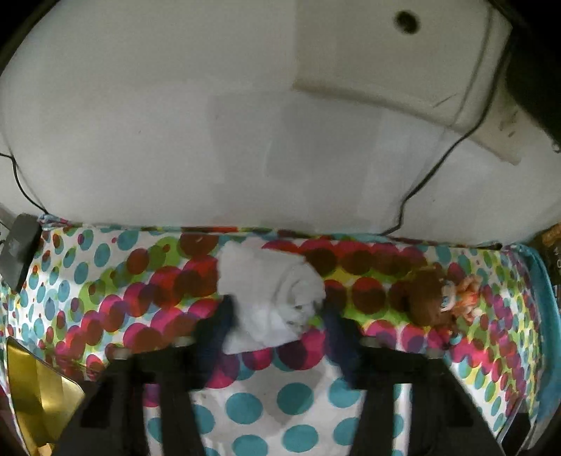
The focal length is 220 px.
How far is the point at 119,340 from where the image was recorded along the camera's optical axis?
0.12 meters

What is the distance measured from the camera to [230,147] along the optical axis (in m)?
0.11

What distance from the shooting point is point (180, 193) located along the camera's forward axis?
138 millimetres

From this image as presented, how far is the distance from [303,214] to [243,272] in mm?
63

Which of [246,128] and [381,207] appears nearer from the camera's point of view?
[246,128]

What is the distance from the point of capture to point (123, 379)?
4.8 cm

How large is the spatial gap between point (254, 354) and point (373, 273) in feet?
0.36

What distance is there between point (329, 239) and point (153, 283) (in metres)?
0.15

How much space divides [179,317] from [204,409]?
6.9cm

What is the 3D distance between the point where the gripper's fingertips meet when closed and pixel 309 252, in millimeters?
51

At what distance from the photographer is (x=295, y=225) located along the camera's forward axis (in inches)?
6.60

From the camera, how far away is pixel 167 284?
0.15 meters

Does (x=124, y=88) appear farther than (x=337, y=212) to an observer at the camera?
No

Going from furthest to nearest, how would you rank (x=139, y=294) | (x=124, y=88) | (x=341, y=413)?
(x=139, y=294)
(x=341, y=413)
(x=124, y=88)

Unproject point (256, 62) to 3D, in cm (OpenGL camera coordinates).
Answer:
(-0.8, 7.3, -6.5)

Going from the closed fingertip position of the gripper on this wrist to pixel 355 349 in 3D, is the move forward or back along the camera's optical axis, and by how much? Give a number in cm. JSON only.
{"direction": "back", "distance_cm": 5.9}

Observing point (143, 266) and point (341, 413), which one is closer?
point (341, 413)

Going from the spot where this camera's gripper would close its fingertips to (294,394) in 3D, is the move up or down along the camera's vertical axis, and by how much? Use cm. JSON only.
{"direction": "down", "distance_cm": 6.5}

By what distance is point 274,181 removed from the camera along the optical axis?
12.8cm

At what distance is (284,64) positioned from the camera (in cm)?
6.5

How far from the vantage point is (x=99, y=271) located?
0.488 feet

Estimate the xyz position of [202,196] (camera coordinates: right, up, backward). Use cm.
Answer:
(-5.2, 3.1, -14.1)

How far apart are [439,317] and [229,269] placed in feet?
0.49

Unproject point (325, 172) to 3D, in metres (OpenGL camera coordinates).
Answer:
(0.028, 0.040, -0.119)

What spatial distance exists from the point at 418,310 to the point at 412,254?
0.203 feet

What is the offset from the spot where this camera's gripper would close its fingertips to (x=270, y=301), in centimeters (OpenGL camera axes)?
(-0.3, 0.3, 1.9)

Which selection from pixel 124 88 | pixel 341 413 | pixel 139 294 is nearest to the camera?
pixel 124 88
